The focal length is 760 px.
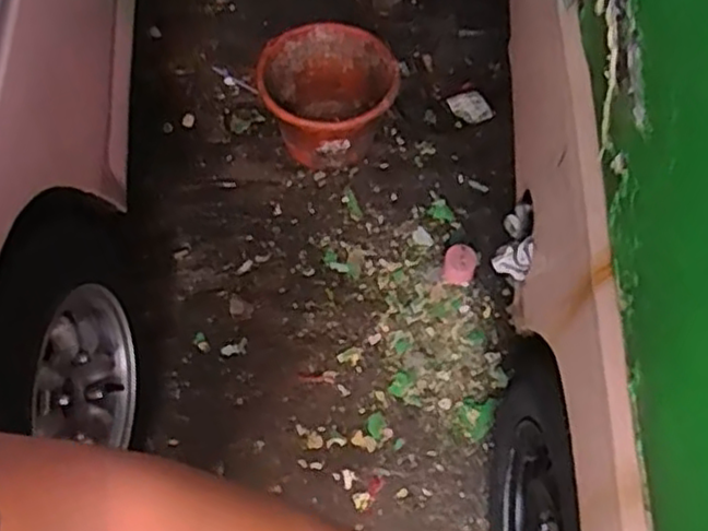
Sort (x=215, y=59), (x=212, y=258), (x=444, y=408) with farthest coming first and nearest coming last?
(x=215, y=59), (x=212, y=258), (x=444, y=408)

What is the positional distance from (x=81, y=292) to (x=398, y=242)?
637 millimetres

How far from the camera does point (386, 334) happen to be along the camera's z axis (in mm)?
1410

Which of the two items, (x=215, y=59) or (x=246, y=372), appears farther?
(x=215, y=59)

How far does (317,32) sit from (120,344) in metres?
0.735

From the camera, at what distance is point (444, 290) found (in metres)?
1.459

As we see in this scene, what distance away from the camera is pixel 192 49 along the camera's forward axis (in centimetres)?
167.9

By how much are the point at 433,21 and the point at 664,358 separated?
1.267 m

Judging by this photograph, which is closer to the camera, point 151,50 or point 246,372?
point 246,372

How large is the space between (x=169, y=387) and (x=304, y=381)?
0.247 metres

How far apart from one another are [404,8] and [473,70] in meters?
0.213

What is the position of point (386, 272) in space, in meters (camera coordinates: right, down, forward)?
(0.062, 0.014, 1.471)

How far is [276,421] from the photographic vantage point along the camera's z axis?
1338 mm

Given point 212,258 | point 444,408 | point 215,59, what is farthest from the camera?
point 215,59

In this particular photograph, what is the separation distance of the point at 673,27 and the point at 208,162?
1.183 metres

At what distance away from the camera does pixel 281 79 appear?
5.033ft

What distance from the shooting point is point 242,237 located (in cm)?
149.9

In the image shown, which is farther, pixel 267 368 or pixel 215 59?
pixel 215 59

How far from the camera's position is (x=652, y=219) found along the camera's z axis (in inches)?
21.78

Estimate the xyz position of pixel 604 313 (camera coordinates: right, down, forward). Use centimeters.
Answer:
(21.5, 4.1, 65.3)

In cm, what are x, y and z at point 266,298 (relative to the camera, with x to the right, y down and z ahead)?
(-16.9, 6.4, 144.6)

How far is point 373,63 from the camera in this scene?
153.7 cm

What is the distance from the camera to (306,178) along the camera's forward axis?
1.552m
